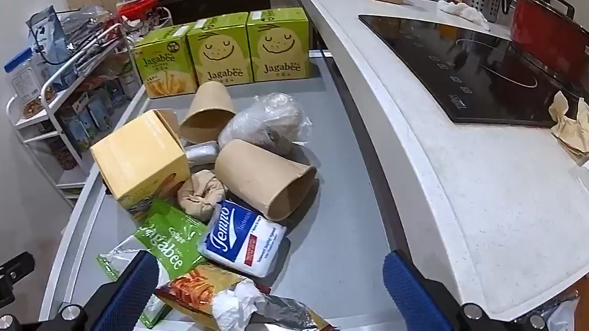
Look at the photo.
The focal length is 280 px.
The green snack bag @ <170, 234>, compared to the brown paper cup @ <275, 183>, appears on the left side in the image.
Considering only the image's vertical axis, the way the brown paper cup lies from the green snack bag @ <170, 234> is up.
